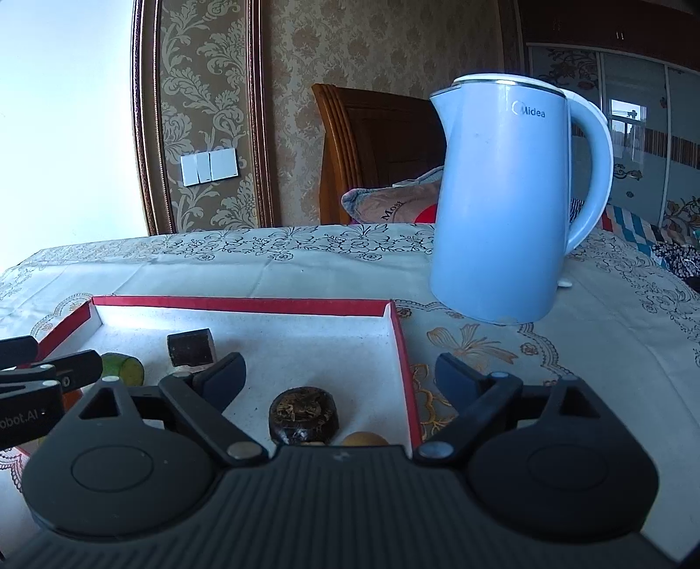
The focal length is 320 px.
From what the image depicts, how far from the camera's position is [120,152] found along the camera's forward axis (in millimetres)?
703

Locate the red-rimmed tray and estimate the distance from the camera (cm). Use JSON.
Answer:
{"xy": [402, 346], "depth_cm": 21.5}

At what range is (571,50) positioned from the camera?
80.68 inches

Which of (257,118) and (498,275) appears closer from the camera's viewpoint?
(498,275)

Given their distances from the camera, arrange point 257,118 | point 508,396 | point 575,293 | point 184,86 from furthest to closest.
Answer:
point 257,118
point 184,86
point 575,293
point 508,396

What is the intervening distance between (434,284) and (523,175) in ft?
0.50

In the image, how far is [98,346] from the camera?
0.26 m

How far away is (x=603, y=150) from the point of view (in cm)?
24.0

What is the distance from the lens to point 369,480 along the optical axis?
0.05m

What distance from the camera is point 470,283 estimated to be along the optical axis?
29.7 cm

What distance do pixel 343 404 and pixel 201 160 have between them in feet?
2.86

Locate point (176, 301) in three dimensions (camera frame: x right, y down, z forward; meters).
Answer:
(-0.153, 0.023, 0.280)

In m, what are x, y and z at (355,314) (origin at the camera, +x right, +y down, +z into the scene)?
(0.013, 0.031, 0.271)

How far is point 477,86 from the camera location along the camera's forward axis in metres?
0.23

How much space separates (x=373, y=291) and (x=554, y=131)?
25.0cm

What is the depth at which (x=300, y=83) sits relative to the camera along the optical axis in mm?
1031

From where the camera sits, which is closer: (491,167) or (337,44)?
(491,167)

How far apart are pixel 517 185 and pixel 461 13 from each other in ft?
7.14
